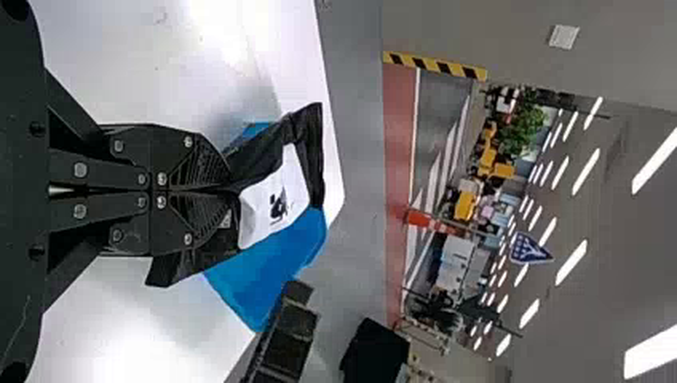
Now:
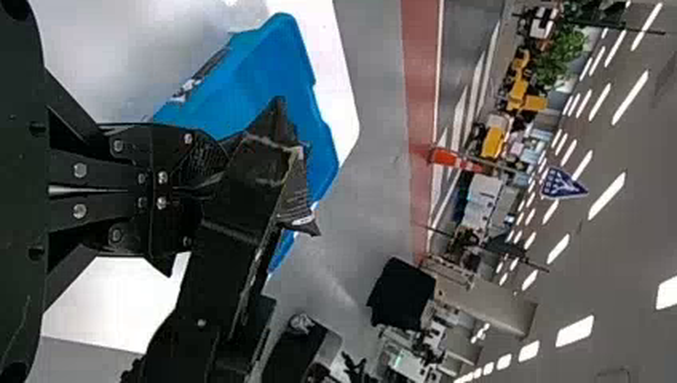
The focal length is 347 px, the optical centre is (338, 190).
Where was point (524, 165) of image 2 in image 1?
[494, 227]
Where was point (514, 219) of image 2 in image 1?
[487, 281]
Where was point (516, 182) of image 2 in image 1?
[487, 245]
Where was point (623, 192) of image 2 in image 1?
[585, 260]
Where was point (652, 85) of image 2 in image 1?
[603, 162]
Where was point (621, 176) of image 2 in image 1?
[583, 244]
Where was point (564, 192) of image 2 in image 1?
[532, 257]
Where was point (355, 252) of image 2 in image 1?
[329, 312]
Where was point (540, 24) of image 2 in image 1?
[505, 101]
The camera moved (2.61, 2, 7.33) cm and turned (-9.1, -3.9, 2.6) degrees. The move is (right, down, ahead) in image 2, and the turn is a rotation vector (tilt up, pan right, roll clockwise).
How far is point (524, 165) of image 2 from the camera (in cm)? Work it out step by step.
In image 1: (494, 227)
Lens distortion: small
Corrected for the turn = (494, 227) rotated by (9.1, 3.9, -2.6) degrees = (523, 164)
Disparity in x = 523 − 524 = -1 px, too small to triangulate
Estimated depth ≈ 919.6 cm
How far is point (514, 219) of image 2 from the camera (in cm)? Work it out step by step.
In image 1: (487, 281)
Lens distortion: small
Corrected for the turn = (487, 281) rotated by (9.1, 3.9, -2.6) degrees = (514, 219)
Disparity in x = 514 − 514 = 0 px, too small to triangulate
Estimated depth ≈ 887.9 cm
